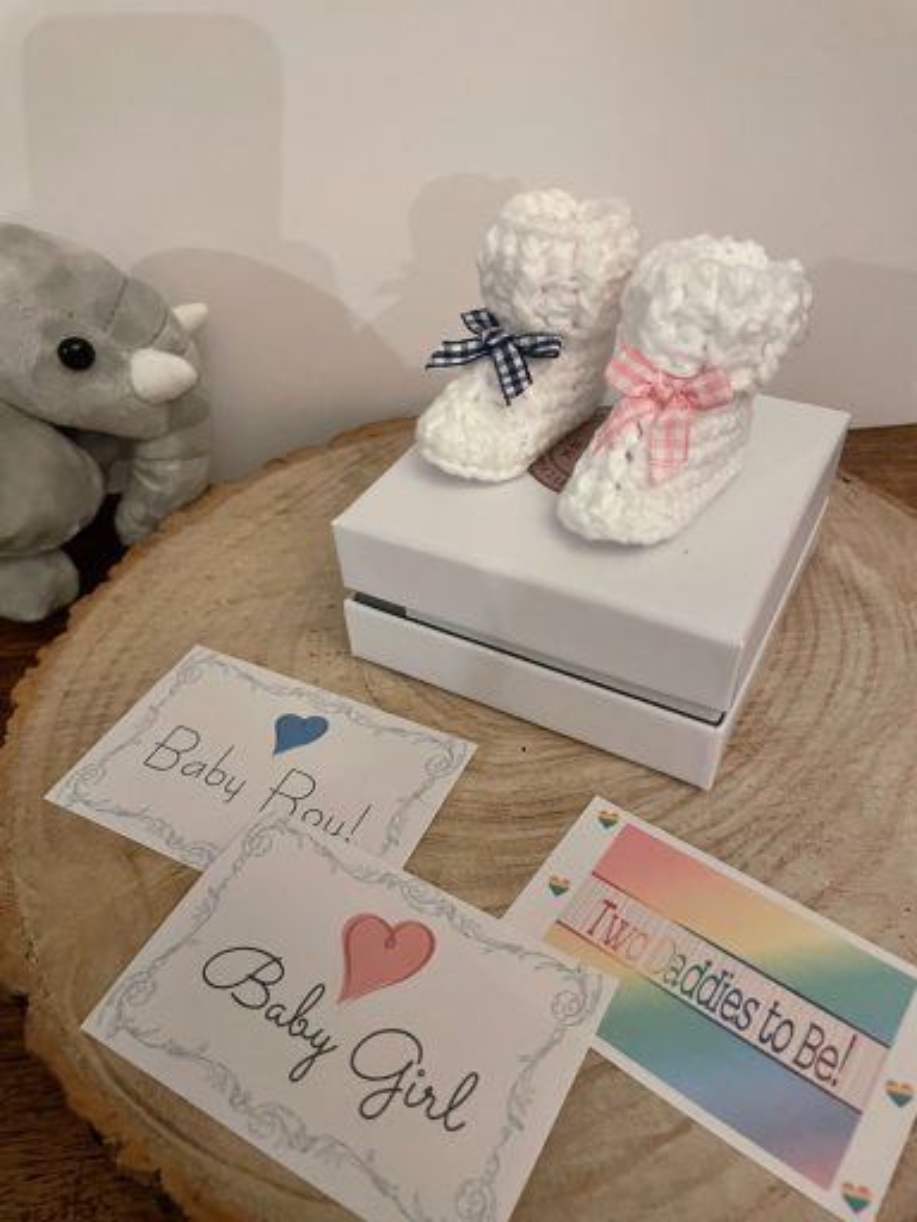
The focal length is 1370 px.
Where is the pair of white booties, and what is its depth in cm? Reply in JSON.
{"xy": [653, 368], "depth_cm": 36.6}
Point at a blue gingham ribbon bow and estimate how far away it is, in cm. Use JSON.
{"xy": [497, 352], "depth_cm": 39.6}
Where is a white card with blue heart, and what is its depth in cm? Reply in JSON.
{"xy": [261, 767], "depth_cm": 39.0}
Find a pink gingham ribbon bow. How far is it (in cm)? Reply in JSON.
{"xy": [660, 406], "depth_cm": 36.8}
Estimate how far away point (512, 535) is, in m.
0.378
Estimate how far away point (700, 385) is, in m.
0.365
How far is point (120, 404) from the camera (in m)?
0.466
